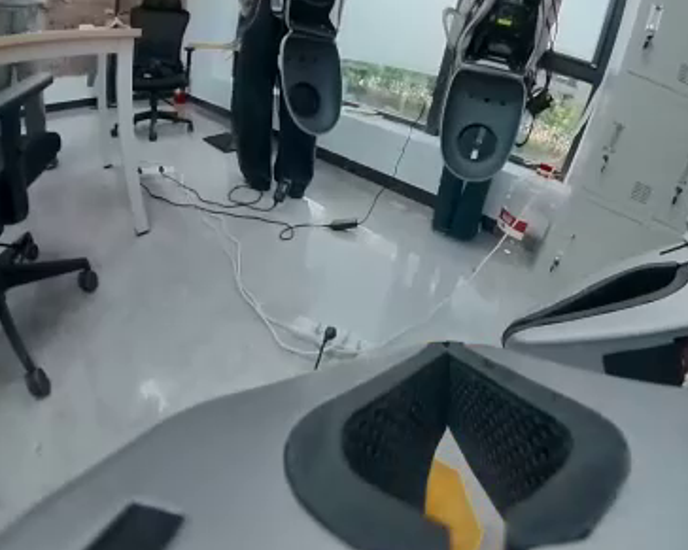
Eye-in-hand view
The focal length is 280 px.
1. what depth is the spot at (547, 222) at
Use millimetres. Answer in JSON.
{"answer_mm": 1152}
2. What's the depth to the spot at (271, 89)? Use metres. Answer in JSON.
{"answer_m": 1.216}
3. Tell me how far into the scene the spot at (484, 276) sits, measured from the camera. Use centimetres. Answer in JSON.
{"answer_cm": 115.9}
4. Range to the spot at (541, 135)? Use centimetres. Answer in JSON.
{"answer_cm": 126.8}
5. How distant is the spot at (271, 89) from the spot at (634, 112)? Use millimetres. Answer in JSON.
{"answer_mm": 1529}
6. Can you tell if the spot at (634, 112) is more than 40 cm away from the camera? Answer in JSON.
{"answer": true}
